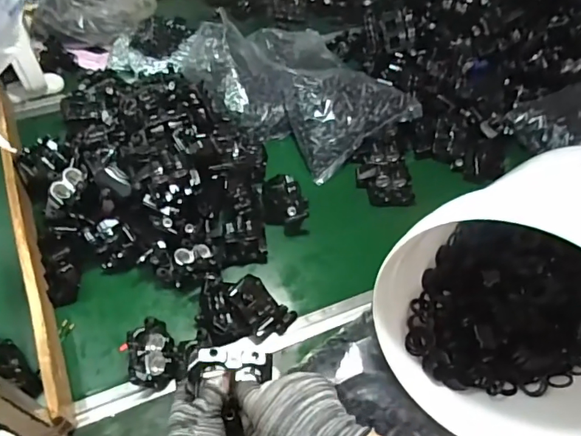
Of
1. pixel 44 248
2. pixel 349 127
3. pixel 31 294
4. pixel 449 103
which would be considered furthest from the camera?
pixel 449 103

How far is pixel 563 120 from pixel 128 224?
2.786 ft

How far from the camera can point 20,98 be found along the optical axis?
986 millimetres

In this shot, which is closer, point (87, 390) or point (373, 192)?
point (87, 390)

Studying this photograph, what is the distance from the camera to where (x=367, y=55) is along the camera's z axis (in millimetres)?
1081

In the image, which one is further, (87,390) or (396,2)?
(396,2)

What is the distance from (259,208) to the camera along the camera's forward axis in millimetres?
905

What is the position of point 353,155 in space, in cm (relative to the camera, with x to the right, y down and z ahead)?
(12.2, -12.1, 97.0)

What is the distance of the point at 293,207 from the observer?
0.85 meters

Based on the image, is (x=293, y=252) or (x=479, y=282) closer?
(x=479, y=282)

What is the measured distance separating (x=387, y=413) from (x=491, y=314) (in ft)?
0.66

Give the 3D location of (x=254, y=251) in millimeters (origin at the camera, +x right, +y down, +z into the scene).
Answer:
(-64, 59, 845)

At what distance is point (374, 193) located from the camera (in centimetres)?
95.1

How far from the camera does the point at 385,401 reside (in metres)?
0.62

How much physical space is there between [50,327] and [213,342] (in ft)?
0.79

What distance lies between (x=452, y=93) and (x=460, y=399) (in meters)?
0.65

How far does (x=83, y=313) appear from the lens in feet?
2.50

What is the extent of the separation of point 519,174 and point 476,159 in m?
0.35

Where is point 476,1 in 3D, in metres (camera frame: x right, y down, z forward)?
(0.383, -0.447, 1.052)

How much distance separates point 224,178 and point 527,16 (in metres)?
0.73

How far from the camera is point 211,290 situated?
0.76 meters

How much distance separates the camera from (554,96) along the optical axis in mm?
1050

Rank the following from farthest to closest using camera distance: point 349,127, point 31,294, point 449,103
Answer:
1. point 449,103
2. point 349,127
3. point 31,294
